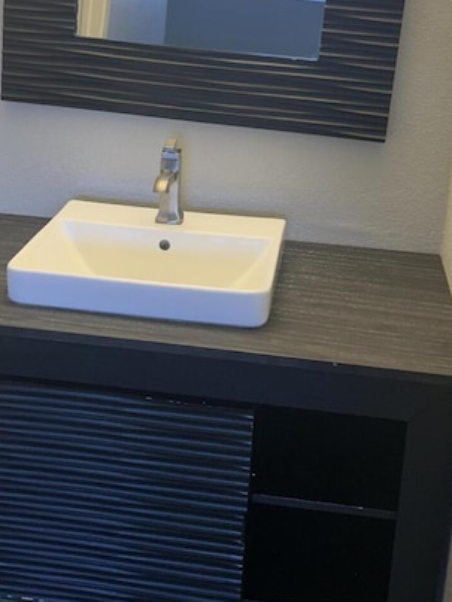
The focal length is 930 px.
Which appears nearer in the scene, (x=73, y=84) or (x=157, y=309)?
(x=157, y=309)

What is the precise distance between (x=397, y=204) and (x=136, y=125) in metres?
0.59

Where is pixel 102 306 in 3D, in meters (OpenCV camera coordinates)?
(-0.21, 0.01, 1.59)

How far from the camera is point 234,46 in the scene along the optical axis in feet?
6.12

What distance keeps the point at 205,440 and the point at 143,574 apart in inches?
11.1

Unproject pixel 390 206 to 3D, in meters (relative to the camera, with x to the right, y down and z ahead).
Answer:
(0.35, -0.20, 1.98)

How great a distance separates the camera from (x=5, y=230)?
1.99m

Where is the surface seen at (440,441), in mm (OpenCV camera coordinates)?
(346, 223, 1554)

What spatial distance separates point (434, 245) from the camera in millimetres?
2001

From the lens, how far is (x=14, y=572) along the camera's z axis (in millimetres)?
1731

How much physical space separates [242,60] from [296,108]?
15cm

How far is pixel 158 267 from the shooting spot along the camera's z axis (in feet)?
6.20

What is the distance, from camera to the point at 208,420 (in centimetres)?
158

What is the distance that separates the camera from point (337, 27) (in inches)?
71.9

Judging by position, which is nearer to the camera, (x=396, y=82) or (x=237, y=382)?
(x=237, y=382)

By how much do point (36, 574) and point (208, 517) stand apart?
1.12 feet

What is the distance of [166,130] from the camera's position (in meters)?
1.97

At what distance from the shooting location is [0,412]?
1.63 meters

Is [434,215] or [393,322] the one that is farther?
[434,215]

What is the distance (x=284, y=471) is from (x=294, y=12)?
892 millimetres

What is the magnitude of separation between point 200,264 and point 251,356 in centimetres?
40
